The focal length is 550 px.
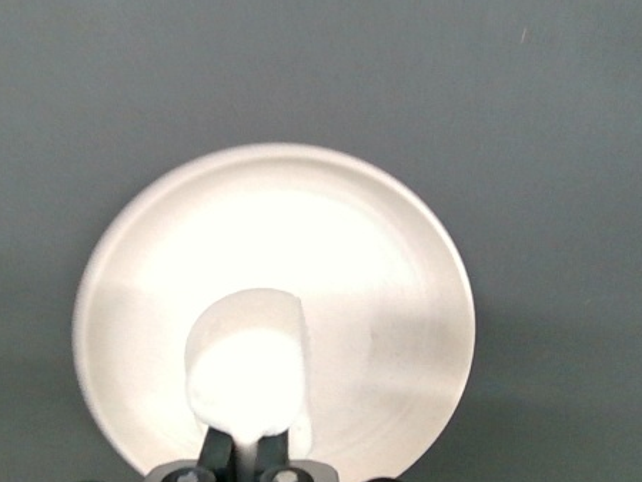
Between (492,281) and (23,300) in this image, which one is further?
(492,281)

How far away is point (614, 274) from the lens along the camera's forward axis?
32.9 centimetres

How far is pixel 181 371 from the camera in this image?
0.947 feet

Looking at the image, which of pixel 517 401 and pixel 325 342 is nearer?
pixel 325 342

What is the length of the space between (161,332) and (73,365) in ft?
0.201

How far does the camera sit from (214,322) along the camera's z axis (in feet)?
0.543

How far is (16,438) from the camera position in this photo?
0.303 metres

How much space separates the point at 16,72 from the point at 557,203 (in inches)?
11.49

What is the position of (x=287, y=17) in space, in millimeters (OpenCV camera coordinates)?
(-17, -111, 275)

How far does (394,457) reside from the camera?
30.6 cm

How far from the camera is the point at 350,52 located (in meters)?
0.282

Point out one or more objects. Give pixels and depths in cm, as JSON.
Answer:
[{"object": "small off-white bun", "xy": [247, 370], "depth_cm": 14.6}, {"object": "plate", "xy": [375, 263], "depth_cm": 29.0}]

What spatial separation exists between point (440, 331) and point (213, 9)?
20.1 centimetres

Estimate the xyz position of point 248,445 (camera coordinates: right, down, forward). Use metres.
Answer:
(-0.018, 0.051, 0.137)

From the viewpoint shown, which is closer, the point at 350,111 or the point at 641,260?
the point at 350,111

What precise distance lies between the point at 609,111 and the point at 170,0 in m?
0.237

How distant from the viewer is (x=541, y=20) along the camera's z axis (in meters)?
0.292

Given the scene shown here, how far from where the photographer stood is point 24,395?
0.979 ft
